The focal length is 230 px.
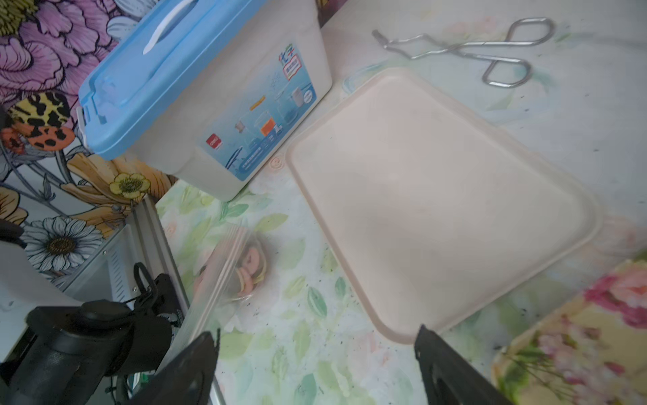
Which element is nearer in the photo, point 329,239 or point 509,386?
point 509,386

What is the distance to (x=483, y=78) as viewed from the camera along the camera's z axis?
0.29 meters

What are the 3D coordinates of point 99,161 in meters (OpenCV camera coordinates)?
(-0.395, -0.085, 0.409)

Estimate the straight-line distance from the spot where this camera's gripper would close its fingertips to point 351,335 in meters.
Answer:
0.16

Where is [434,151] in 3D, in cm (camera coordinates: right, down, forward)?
(14.3, -6.9, 27.7)

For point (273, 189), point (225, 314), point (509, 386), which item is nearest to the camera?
point (509, 386)

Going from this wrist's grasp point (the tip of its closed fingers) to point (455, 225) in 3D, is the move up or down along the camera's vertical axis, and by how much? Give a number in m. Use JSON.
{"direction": "up", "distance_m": 0.037}

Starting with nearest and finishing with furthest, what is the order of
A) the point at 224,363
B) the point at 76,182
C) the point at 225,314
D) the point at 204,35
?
the point at 204,35 < the point at 224,363 < the point at 225,314 < the point at 76,182

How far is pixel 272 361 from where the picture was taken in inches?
10.14

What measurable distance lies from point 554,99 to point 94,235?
76.5 cm

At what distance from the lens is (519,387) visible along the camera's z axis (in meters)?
0.17

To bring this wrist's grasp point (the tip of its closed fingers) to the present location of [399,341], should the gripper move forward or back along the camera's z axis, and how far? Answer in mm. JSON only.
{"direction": "forward", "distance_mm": 121}

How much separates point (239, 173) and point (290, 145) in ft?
0.30

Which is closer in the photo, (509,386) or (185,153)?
(509,386)

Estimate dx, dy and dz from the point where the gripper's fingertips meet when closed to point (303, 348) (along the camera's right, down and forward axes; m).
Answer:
(-0.017, 0.089, 0.155)

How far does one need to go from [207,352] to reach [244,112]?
0.948 ft

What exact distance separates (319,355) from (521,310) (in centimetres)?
18.9

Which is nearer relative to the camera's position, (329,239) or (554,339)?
(554,339)

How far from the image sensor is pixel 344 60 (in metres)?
0.41

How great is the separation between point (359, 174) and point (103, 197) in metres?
0.49

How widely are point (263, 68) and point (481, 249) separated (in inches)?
12.59

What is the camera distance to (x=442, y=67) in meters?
0.32

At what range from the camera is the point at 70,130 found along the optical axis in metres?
0.36

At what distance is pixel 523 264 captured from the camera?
203 mm

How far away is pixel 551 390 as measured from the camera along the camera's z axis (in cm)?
16.7

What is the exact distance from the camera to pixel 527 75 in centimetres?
27.1

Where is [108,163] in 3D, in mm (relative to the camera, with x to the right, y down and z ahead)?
(-386, -83, 418)
